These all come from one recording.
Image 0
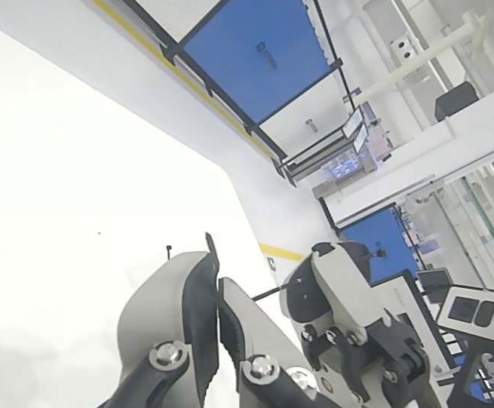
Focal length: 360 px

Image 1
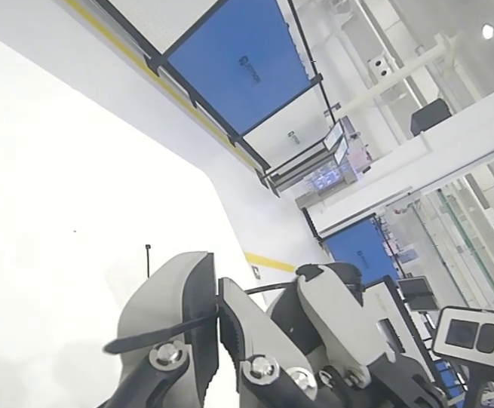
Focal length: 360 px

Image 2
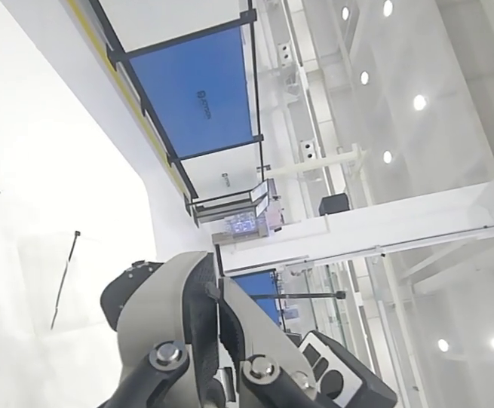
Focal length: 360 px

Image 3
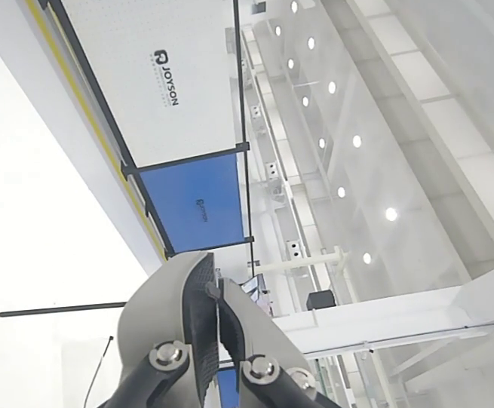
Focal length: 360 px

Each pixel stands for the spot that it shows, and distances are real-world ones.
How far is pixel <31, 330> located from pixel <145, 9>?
That's roughly 2.24 m.
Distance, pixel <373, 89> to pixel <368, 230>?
Somewhere around 1.77 m.
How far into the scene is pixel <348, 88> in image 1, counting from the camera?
I'd estimate 4.50 m.
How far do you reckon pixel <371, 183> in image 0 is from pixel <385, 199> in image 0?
The distance is about 0.23 m.
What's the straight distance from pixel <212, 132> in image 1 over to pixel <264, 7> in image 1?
Approximately 0.92 m.
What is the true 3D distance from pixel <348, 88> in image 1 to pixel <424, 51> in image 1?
About 0.91 m, straight-line.
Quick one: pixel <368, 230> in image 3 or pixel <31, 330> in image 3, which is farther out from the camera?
Pixel <368, 230> in image 3 sits farther back.
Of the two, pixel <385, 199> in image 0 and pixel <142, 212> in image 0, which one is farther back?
Pixel <385, 199> in image 0.
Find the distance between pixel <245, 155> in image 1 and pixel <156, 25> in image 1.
1.49 m or so.
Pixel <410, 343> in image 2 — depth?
I'd estimate 4.32 m.
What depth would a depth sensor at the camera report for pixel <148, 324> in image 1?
0.10 m.
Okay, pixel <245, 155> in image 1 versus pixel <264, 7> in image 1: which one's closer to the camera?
Pixel <264, 7> in image 1.
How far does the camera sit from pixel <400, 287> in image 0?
Maybe 0.98 m.
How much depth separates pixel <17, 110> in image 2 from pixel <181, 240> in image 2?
Pixel <181, 240> in image 2 is farther by 2.76 m.
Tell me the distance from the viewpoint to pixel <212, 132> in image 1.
Estimated at 3.02 m.
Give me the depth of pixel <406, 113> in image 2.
4.43 m, roughly.
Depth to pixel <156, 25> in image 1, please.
Maybe 2.40 m.
